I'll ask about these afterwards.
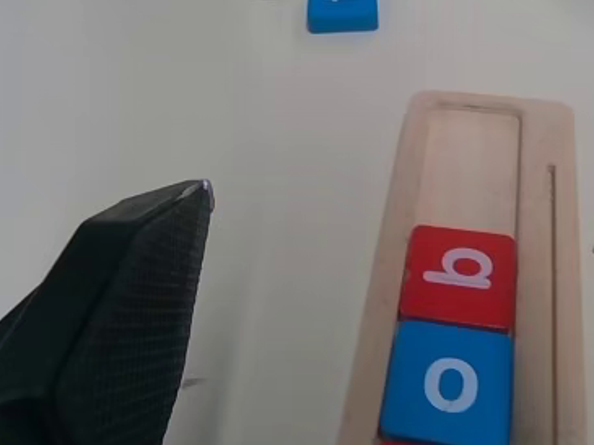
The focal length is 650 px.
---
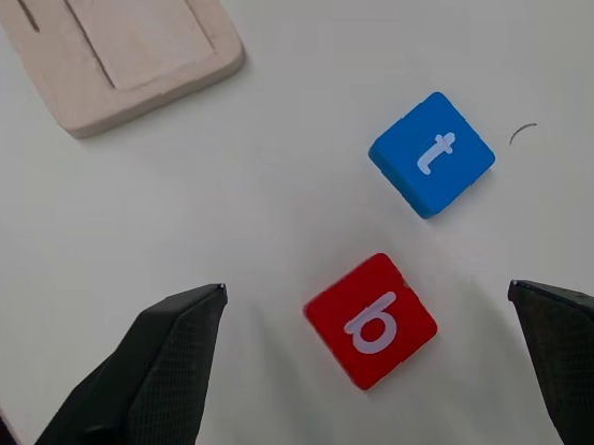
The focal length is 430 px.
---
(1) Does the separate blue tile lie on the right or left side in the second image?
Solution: right
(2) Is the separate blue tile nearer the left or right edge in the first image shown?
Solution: right
